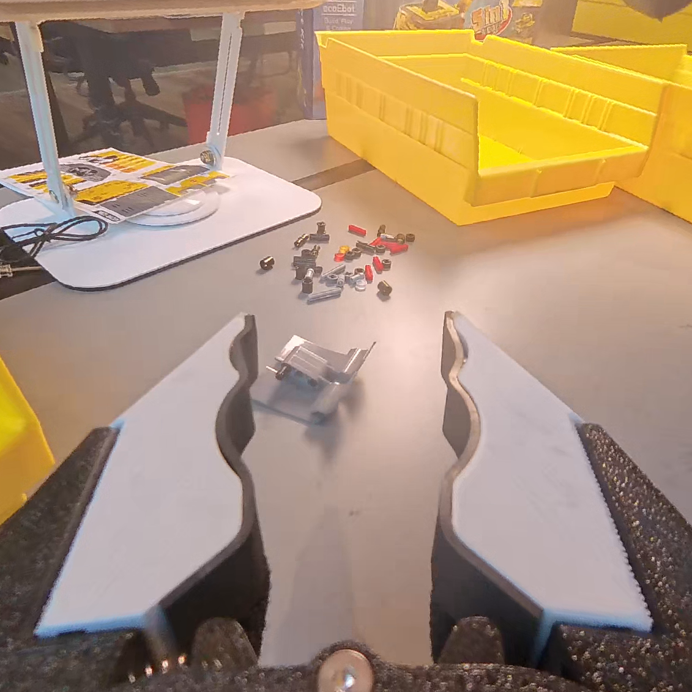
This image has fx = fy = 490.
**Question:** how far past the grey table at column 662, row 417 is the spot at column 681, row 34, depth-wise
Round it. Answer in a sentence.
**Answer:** The gap is 58 cm.

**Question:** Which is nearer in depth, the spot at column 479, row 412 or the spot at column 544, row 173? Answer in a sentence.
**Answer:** Pretty sure it's the spot at column 479, row 412.

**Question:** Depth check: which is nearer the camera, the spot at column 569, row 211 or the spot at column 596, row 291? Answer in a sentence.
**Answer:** I'd say the spot at column 596, row 291.

